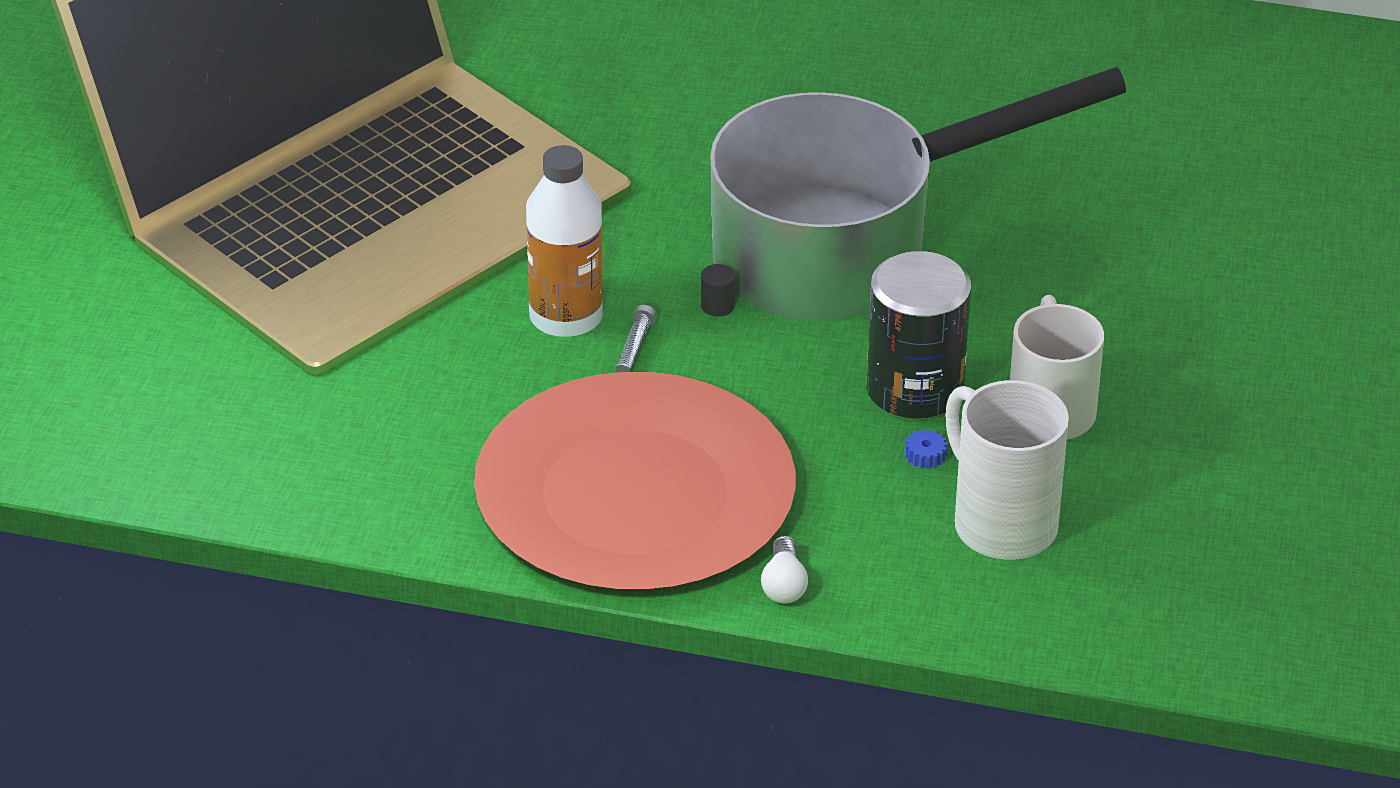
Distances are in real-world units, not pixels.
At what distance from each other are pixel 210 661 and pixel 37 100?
885mm

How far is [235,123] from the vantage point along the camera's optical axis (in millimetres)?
3078

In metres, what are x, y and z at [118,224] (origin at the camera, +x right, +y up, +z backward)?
(-0.463, 0.135, -3.064)

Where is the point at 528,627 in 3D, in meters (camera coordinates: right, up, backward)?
(-0.176, -0.239, -3.943)

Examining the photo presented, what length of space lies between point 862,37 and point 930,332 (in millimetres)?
500

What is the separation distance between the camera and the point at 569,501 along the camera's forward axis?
2.818 m

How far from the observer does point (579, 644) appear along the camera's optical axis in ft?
12.879

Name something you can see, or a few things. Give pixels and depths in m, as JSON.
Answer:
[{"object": "bolt", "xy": [636, 336], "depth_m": 2.943}, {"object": "mug", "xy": [1008, 466], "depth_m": 2.722}]

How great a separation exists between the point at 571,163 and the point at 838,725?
43.77 inches

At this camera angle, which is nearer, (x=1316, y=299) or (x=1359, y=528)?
(x=1359, y=528)

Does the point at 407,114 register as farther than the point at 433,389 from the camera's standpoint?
Yes

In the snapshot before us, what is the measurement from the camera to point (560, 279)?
9.601ft

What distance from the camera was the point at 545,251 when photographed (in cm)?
291.3

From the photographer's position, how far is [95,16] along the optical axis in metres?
2.973

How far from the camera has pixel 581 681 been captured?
3886mm

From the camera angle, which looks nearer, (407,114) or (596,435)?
(596,435)

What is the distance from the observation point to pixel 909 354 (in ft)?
9.342

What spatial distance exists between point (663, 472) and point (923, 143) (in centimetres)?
35.7
